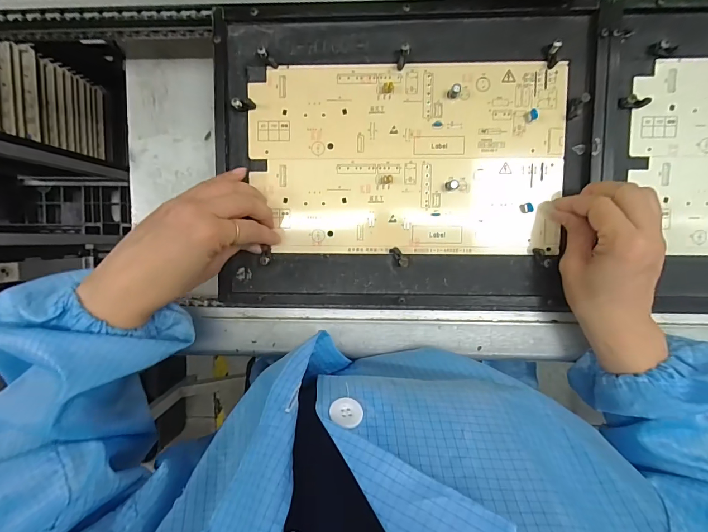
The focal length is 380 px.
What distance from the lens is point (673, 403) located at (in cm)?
26.8

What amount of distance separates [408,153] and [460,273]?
0.123 m

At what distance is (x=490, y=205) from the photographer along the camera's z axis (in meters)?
0.350

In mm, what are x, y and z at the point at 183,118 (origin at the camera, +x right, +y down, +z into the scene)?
(-209, -181, 459)

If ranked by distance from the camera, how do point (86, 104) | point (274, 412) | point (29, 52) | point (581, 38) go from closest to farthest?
point (274, 412), point (581, 38), point (29, 52), point (86, 104)

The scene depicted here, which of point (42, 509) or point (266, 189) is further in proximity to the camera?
point (266, 189)

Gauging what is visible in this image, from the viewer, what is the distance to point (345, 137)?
35.1 cm

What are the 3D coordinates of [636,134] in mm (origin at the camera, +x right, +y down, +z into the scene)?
(254, -118, 337)

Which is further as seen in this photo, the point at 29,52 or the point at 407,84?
the point at 29,52

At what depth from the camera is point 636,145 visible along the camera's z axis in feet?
1.107

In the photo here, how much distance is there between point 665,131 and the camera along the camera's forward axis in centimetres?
33.5

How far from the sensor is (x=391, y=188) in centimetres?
35.3

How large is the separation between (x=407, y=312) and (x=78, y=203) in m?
0.963

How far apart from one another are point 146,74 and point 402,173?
34.2 centimetres

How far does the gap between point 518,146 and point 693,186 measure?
0.159m

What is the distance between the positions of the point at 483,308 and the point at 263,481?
0.248 metres

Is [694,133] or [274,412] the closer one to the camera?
[274,412]

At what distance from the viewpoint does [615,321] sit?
0.292 metres

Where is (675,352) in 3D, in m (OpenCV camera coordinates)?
(0.256, 0.069, 0.298)

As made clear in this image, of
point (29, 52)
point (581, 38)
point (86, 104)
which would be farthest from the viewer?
point (86, 104)

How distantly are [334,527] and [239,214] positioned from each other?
8.91 inches

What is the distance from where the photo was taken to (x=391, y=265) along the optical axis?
35.8 centimetres

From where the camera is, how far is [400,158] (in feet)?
1.150
